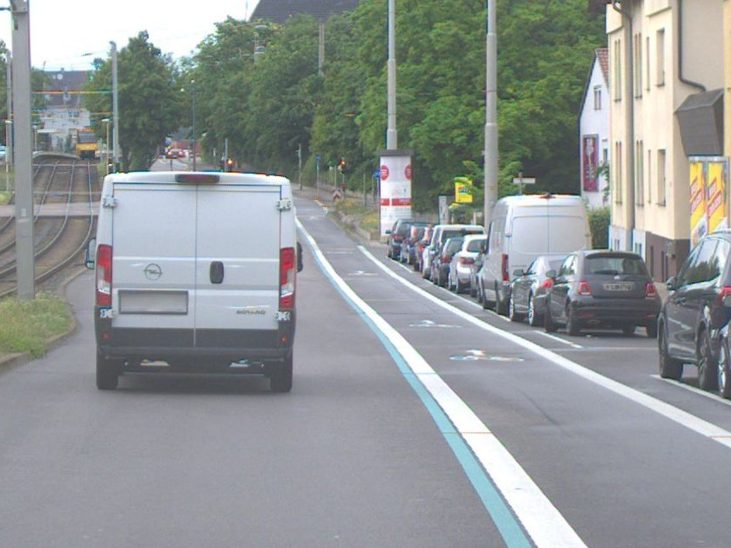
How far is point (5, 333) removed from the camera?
1439 inches

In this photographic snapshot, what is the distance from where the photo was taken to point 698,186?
3034 inches

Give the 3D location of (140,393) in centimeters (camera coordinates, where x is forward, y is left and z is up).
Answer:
(2881, 220, -116)

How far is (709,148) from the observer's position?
7693cm

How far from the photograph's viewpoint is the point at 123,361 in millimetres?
29333

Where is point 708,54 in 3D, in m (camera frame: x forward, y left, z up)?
(76.74, -8.86, 5.62)

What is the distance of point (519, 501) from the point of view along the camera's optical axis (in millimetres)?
17559

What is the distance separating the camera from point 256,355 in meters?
28.7

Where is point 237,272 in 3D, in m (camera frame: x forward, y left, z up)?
(28.88, 1.25, 0.02)

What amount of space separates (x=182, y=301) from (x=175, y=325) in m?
0.25

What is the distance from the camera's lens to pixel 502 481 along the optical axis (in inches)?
746

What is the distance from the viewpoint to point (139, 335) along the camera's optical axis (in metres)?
28.8

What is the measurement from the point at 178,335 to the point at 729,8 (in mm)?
49653

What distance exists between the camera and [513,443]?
22.6m
